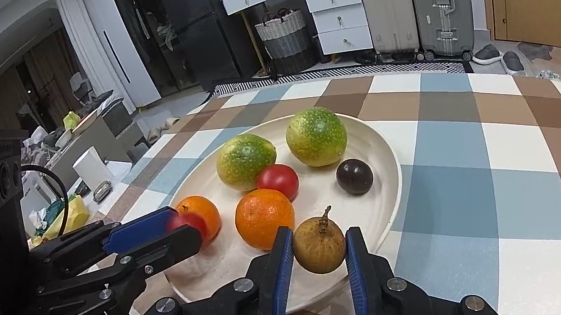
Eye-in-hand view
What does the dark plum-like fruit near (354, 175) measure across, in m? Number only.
0.028
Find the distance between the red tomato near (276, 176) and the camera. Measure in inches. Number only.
8.0
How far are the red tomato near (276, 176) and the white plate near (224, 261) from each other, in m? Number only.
0.081
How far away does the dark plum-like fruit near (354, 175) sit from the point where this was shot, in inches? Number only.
7.6
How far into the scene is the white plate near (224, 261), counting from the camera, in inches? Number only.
7.5
